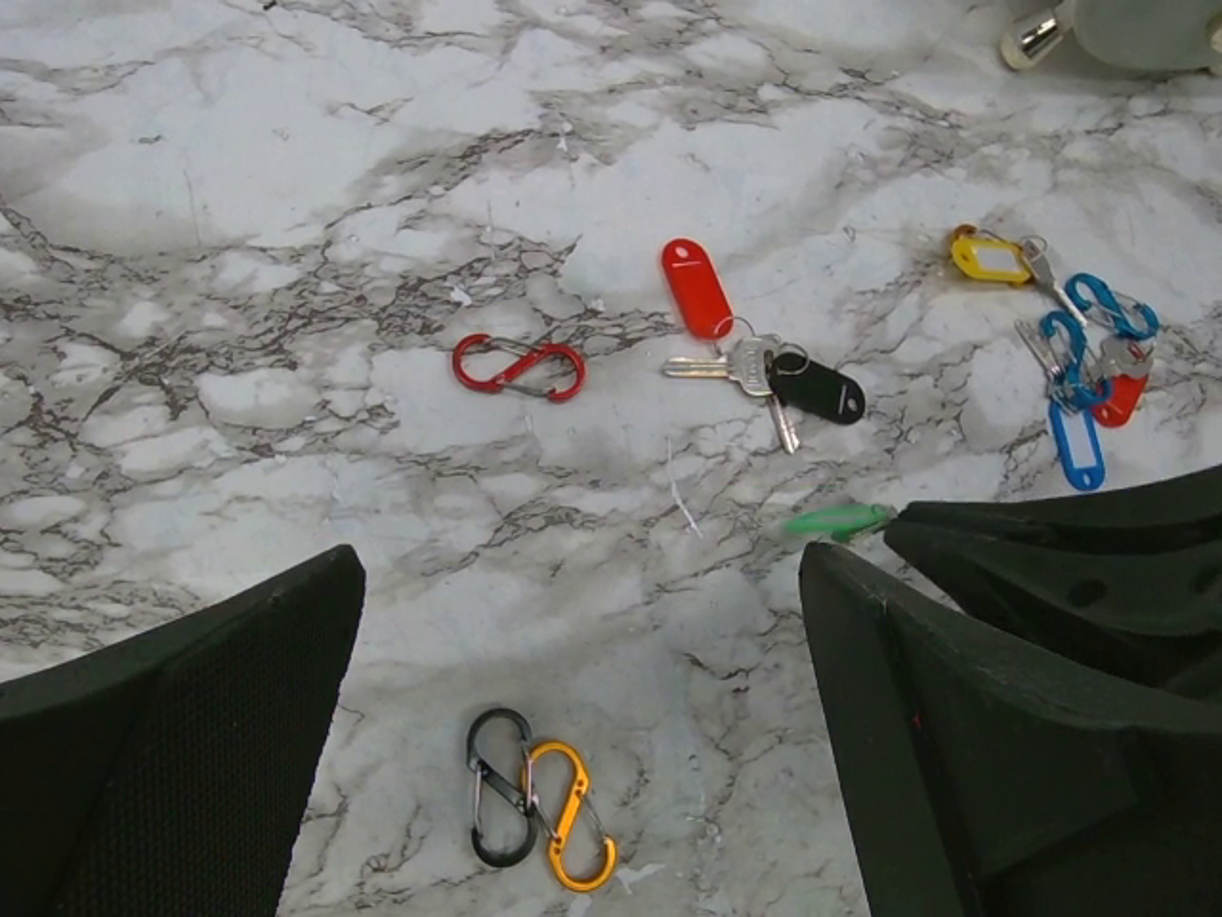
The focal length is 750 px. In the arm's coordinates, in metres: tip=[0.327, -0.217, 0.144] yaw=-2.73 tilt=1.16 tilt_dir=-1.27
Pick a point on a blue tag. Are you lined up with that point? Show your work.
Blue tag: at (1075, 430)
Going straight down, the gripper lands at: (507, 615)
Gap right in the picture ≈ 0.268 m
Gap up in the picture ≈ 0.089 m
Picture right, in the arm's axes = (cos(yaw), sin(yaw)) = (cos(-2.73), sin(-2.73)) = (-0.916, -0.400)
Picture up, in the arm's axes = (-sin(yaw), cos(yaw)) = (0.400, -0.916)
Move = gap right × picture right + gap up × picture up = 0.268 × (-0.916, -0.400) + 0.089 × (0.400, -0.916) = (-0.210, -0.189) m
New position = tip + move = (0.327, -0.217) + (-0.210, -0.189) = (0.117, -0.406) m
Length of the move = √((-0.210)² + (-0.189)²) = 0.283 m
Lined up (within 0.02 m)? 0.283 ≥ 0.02, so no
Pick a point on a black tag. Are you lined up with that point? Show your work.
Black tag: at (804, 383)
Going straight down, the gripper lands at: (507, 615)
Gap right in the picture ≈ 0.122 m
Gap up in the picture ≈ 0.097 m
Picture right, in the arm's axes = (cos(yaw), sin(yaw)) = (cos(-2.73), sin(-2.73)) = (-0.916, -0.400)
Picture up, in the arm's axes = (-sin(yaw), cos(yaw)) = (0.400, -0.916)
Move = gap right × picture right + gap up × picture up = 0.122 × (-0.916, -0.400) + 0.097 × (0.400, -0.916) = (-0.073, -0.138) m
New position = tip + move = (0.327, -0.217) + (-0.073, -0.138) = (0.254, -0.355) m
Length of the move = √((-0.073)² + (-0.138)²) = 0.156 m
Lined up (within 0.02 m)? 0.156 ≥ 0.02, so no
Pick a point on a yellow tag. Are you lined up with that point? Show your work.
Yellow tag: at (986, 258)
Going straight down, the gripper lands at: (507, 615)
Gap right in the picture ≈ 0.219 m
Gap up in the picture ≈ 0.166 m
Picture right, in the arm's axes = (cos(yaw), sin(yaw)) = (cos(-2.73), sin(-2.73)) = (-0.916, -0.400)
Picture up, in the arm's axes = (-sin(yaw), cos(yaw)) = (0.400, -0.916)
Move = gap right × picture right + gap up × picture up = 0.219 × (-0.916, -0.400) + 0.166 × (0.400, -0.916) = (-0.134, -0.240) m
New position = tip + move = (0.327, -0.217) + (-0.134, -0.240) = (0.193, -0.457) m
Length of the move = √((-0.134)² + (-0.240)²) = 0.275 m
Lined up (within 0.02 m)? 0.275 ≥ 0.02, so no
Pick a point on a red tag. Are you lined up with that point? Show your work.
Red tag: at (694, 281)
Going straight down, the gripper lands at: (507, 615)
Gap right in the picture ≈ 0.074 m
Gap up in the picture ≈ 0.139 m
Picture right, in the arm's axes = (cos(yaw), sin(yaw)) = (cos(-2.73), sin(-2.73)) = (-0.916, -0.400)
Picture up, in the arm's axes = (-sin(yaw), cos(yaw)) = (0.400, -0.916)
Move = gap right × picture right + gap up × picture up = 0.074 × (-0.916, -0.400) + 0.139 × (0.400, -0.916) = (-0.012, -0.157) m
New position = tip + move = (0.327, -0.217) + (-0.012, -0.157) = (0.315, -0.374) m
Length of the move = √((-0.012)² + (-0.157)²) = 0.157 m
Lined up (within 0.02 m)? 0.157 ≥ 0.02, so no
